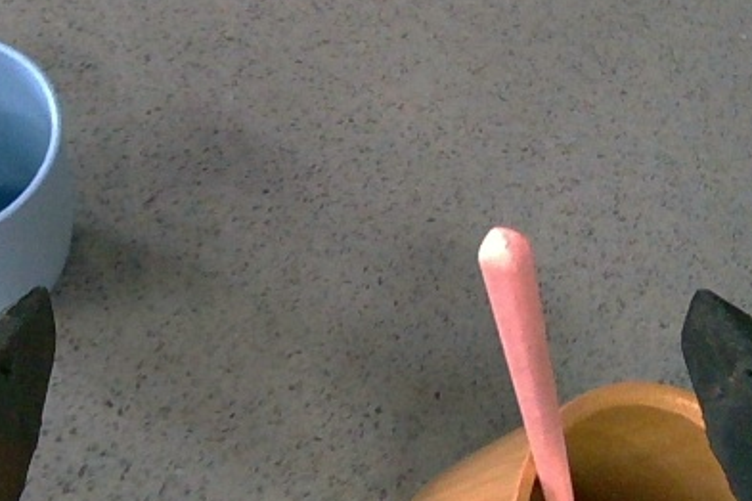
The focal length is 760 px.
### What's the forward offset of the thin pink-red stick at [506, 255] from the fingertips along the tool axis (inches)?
The thin pink-red stick at [506, 255]: 1.0in.

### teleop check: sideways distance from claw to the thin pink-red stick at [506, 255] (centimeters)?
Probably 2.8cm to the right.

